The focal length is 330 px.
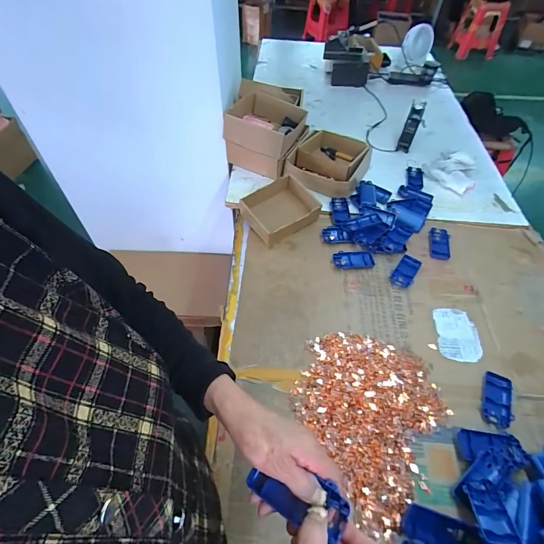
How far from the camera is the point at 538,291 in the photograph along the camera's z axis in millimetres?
737

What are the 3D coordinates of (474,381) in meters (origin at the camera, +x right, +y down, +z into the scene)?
(0.370, 0.201, 0.604)

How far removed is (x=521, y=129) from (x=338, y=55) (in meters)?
0.937

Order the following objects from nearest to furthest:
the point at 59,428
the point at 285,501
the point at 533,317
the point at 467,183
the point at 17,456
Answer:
the point at 17,456
the point at 59,428
the point at 285,501
the point at 533,317
the point at 467,183

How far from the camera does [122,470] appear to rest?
222 mm

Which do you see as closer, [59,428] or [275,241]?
[59,428]

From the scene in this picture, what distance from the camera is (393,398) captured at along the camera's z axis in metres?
0.568

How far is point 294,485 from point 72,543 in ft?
0.590

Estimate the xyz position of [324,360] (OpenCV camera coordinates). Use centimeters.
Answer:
(9.8, 16.7, 62.1)

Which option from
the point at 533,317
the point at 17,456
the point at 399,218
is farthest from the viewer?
the point at 399,218

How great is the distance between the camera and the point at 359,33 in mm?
1377

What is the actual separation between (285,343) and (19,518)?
516 millimetres

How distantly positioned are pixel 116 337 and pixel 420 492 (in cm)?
51.1

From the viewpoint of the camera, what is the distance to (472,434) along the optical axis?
53.1cm

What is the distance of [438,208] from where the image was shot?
0.891 metres

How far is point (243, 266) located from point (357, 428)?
1.343 ft

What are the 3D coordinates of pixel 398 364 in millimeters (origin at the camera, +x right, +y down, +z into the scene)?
(238, 174, 618)

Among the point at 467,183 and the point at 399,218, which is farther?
the point at 467,183

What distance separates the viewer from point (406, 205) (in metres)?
0.871

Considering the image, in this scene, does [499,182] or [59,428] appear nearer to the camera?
[59,428]

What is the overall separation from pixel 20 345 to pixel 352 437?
1.635 feet

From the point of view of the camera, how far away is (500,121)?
149.8 cm

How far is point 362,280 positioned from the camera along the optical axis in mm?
744
